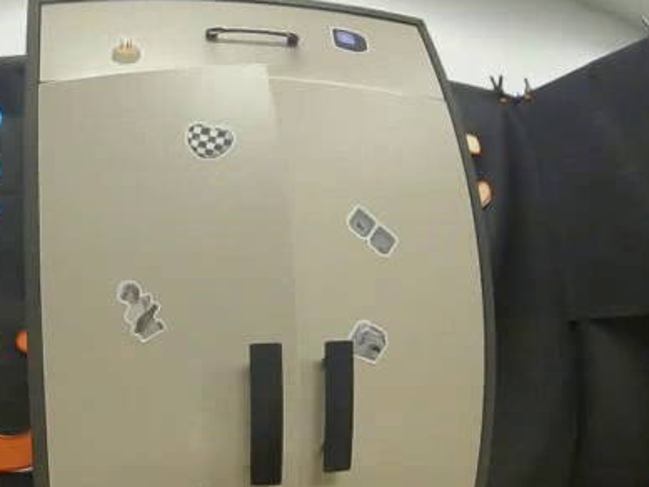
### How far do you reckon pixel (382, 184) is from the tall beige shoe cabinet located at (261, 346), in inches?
9.6 inches

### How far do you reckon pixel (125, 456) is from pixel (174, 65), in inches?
18.3 inches

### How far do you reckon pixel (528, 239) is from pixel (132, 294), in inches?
43.1 inches

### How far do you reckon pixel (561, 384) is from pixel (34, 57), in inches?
52.7 inches

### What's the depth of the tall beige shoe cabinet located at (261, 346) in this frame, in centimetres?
47.2 centimetres

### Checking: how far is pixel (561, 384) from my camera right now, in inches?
49.3 inches

